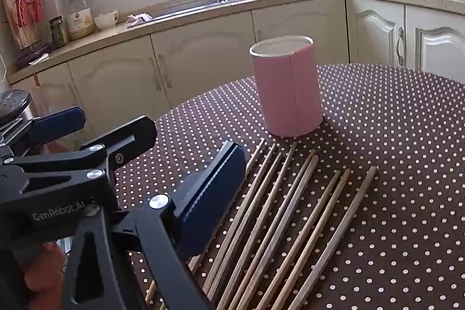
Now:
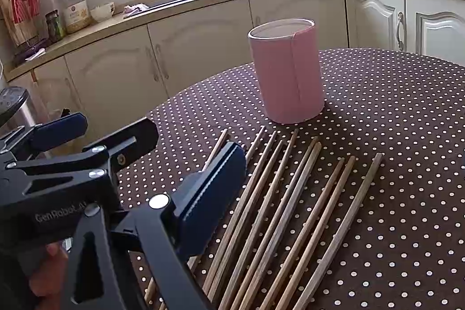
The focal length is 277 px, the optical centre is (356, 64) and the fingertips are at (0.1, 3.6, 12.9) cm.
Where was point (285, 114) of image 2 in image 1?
[284, 127]
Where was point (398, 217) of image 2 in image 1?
[389, 227]
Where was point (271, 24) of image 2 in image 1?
[272, 40]
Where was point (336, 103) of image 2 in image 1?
[334, 118]
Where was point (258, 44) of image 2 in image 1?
[258, 60]
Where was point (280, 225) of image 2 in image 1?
[277, 232]
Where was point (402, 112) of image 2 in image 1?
[397, 127]
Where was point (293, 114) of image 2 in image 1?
[292, 127]
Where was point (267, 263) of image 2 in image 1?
[263, 268]
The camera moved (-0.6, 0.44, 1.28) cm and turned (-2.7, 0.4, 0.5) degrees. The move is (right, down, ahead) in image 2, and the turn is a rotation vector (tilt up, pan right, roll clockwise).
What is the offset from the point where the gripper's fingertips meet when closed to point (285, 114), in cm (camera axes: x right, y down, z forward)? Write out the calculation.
Match in image 1: (284, 127)
Lens distortion: small
Corrected for the turn = (284, 127) rotated by (2.7, -0.4, -0.5) degrees = (283, 114)
Shift in x = 283 - 285 = -2 px, too small to triangulate
Depth by eye ≈ 32.5 cm
Right of the camera ≈ -8.7 cm
Down from the camera ≈ 6.0 cm
From the fingertips = (right, down, depth) - fingertips = (-8.7, 6.0, 32.5) - (0.1, 3.6, 12.9) = (-8.8, 2.4, 19.6) cm
Between the fingers? no
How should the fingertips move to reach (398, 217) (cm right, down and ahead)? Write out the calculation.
Match in image 1: (389, 227)
Lens distortion: large, but it has little effect on this depth
Corrected for the turn = (389, 227) rotated by (2.7, -0.4, -0.5) degrees = (388, 209)
Shift in x = 388 - 398 = -10 px
Pixels from centre = 388 - 356 = 32 px
Depth = (focal length × move right - pixels from centre × move ahead) / shift = (277 × (-0.6) - 32 × 1.28) / (-10) = (-166.2 - 40.96) / (-10) = -207.16 / (-10) = 20.7 cm
Right of the camera ≈ 3.5 cm
Down from the camera ≈ 13.0 cm
From the fingertips = (right, down, depth) - fingertips = (3.5, 13.0, 20.7) - (0.1, 3.6, 12.9) = (3.4, 9.4, 7.8) cm
Between the fingers? no
